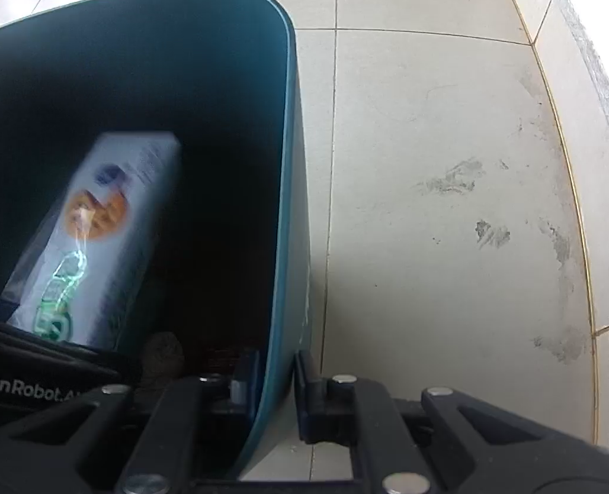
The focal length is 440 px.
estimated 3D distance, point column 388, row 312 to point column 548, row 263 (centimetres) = 17
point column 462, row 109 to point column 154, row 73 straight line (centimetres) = 38
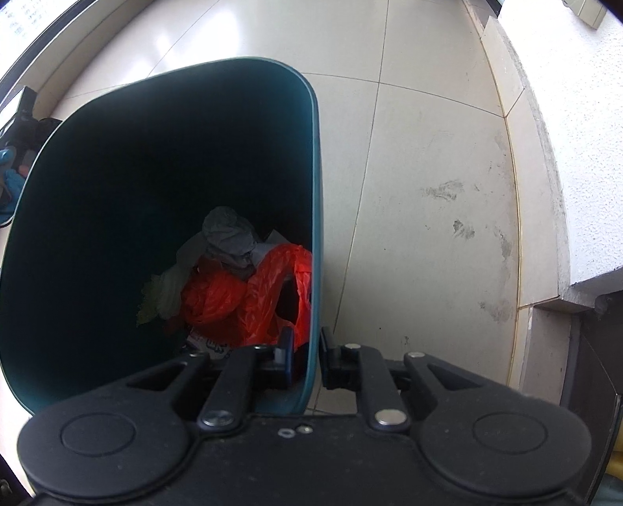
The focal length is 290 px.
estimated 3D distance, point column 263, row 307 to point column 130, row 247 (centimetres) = 14
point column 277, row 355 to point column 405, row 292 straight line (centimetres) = 30
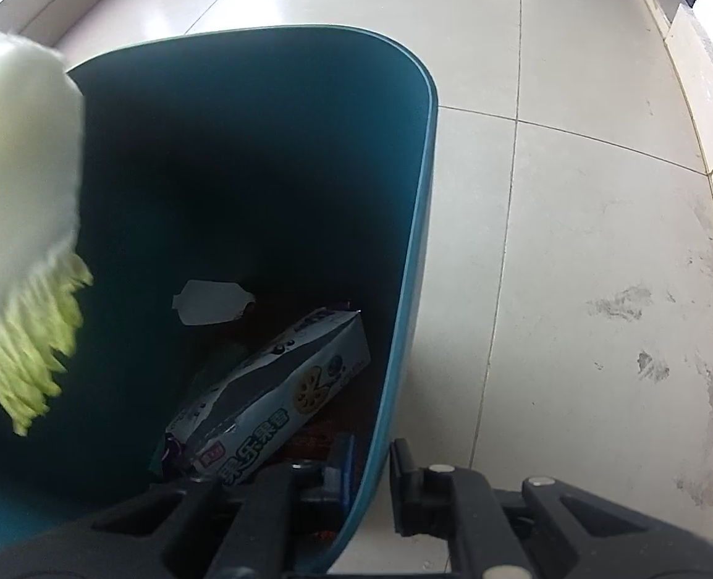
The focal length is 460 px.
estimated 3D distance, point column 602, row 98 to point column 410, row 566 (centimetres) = 61
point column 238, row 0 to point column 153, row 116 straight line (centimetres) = 73
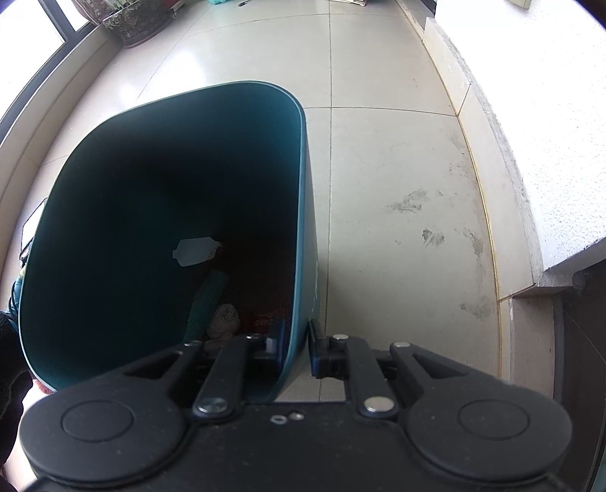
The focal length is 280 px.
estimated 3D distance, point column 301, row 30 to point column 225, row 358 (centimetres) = 94
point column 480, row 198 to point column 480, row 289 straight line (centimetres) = 16
